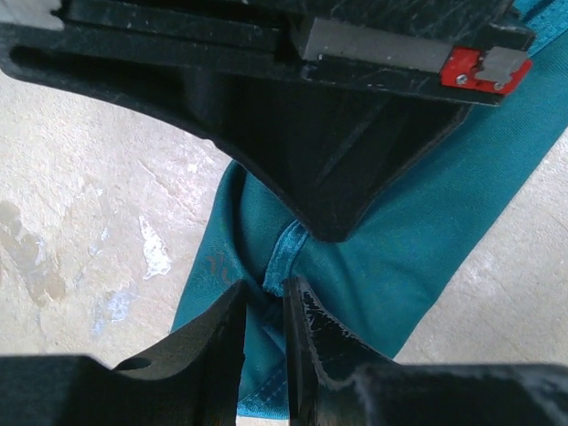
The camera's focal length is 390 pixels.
**How far apart, point to point, are the surface at (176,103) and the surface at (398,160)? Use cm.**
6.6cm.

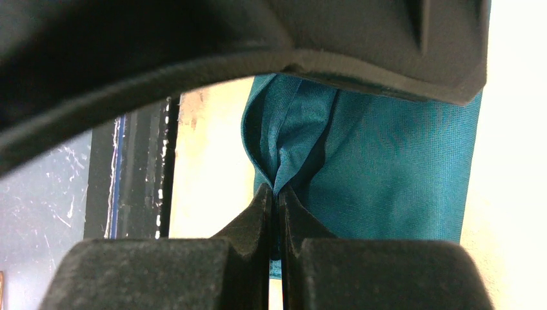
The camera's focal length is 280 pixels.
**How far apart, point to point, are the surface at (498,103) and the surface at (511,219)? Use cm.**
4.4cm.

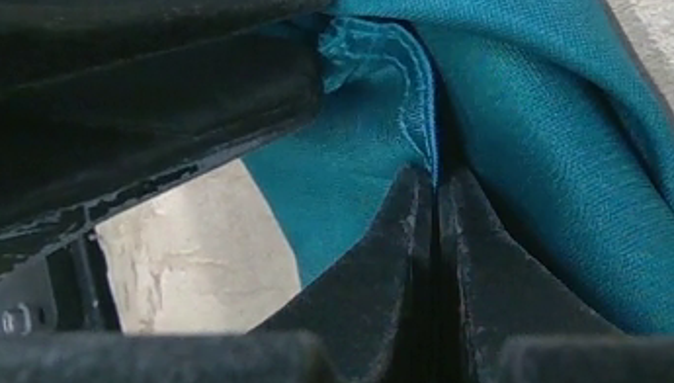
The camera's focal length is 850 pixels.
**How far apart, point to point, are the surface at (559,311) and the surface at (79,286)? Use cm.**
26.3cm.

